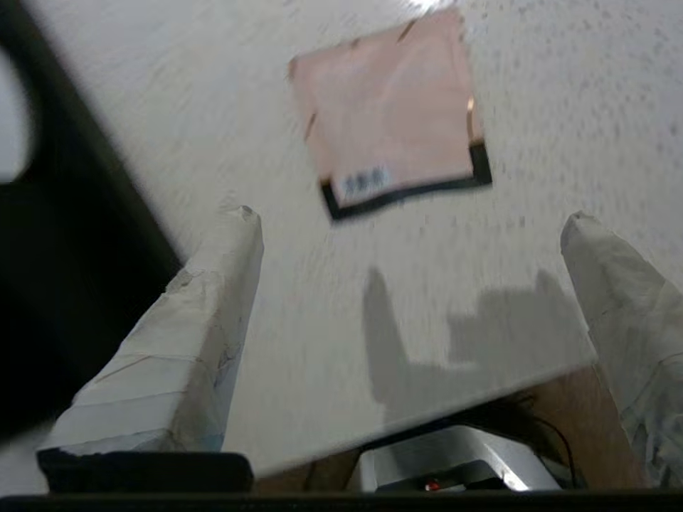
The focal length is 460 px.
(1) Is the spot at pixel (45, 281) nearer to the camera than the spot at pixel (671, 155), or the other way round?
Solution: the spot at pixel (671, 155)
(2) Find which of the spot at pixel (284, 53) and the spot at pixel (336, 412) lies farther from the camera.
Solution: the spot at pixel (336, 412)
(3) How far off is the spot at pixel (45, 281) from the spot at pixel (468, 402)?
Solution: 0.241 metres
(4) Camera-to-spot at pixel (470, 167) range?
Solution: 0.231 metres
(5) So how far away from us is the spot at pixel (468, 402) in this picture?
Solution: 0.262 metres
